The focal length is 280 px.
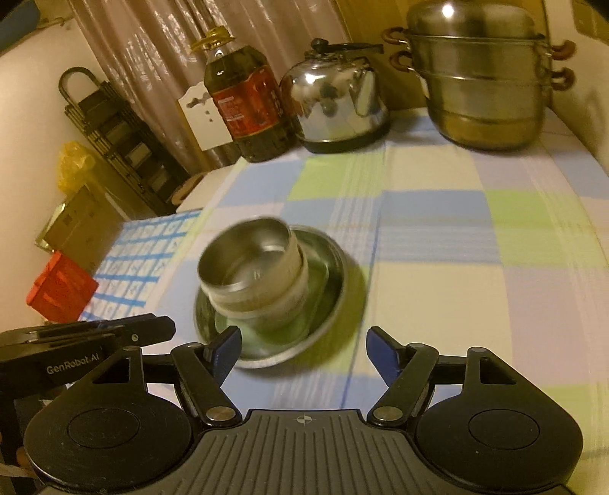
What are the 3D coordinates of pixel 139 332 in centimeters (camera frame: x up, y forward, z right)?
(-4.7, 16.8, -11.2)

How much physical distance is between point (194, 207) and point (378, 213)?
1.166 metres

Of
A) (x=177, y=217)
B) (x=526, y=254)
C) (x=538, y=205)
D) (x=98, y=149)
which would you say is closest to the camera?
(x=526, y=254)

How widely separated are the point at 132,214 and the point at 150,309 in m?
1.736

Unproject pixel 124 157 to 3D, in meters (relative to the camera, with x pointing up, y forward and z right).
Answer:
(0.818, 1.766, -1.365)

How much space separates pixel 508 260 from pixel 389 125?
1.372 ft

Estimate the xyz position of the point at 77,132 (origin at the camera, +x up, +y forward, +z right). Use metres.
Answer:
(0.941, 1.402, -1.617)

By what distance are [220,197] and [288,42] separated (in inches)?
46.67

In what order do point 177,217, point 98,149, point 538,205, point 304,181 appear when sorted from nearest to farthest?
point 538,205 < point 304,181 < point 177,217 < point 98,149

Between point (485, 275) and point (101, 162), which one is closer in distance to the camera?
point (485, 275)

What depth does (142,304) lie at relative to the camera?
0.937 metres

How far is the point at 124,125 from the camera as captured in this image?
174.8 centimetres

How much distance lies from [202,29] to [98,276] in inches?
59.70

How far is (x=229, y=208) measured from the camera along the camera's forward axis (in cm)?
57.3

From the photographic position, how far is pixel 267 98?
558 millimetres

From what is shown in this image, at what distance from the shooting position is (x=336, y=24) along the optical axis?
104.0 cm

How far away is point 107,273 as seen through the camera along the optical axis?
1.224 meters

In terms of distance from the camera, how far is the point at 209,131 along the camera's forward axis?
57.02 inches

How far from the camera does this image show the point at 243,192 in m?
0.594

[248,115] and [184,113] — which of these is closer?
[248,115]

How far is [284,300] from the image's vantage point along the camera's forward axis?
291 millimetres

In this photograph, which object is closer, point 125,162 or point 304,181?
point 304,181

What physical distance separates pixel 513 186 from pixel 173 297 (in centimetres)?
58.7
